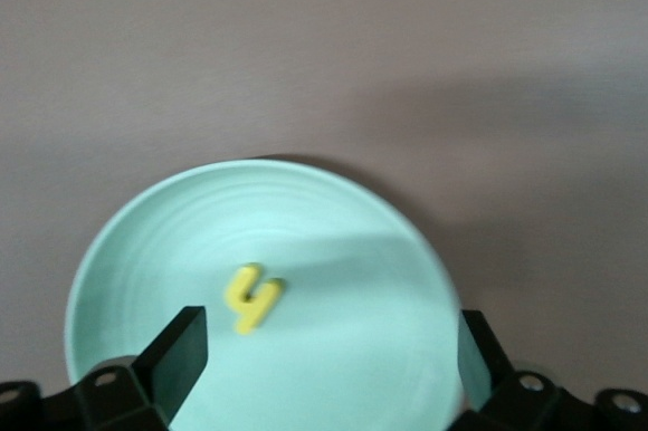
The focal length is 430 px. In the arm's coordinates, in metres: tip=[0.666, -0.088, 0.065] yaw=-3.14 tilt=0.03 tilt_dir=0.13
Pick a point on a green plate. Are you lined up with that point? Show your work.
Green plate: pixel (145, 230)
Spot straight below the gripper: (345, 275)
Error right in the picture ≈ -0.101 m
Error up in the picture ≈ 0.027 m
Picture right, in the arm's axes = (cos(yaw), sin(yaw)) = (cos(-3.14), sin(-3.14)) = (-1.000, -0.002)
Picture up, in the arm's axes = (-sin(yaw), cos(yaw)) = (0.002, -1.000)
Move = error right × picture right + error up × picture up = -0.101 × (-1.000, -0.002) + 0.027 × (0.002, -1.000) = (0.101, -0.027) m
Goal = tip + move = (0.666, -0.088) + (0.101, -0.027) = (0.767, -0.115) m
Length of the move = √(0.101² + (-0.027)²) = 0.105 m
Lined up (within 0.02 m)? 0.105 ≥ 0.02, so no
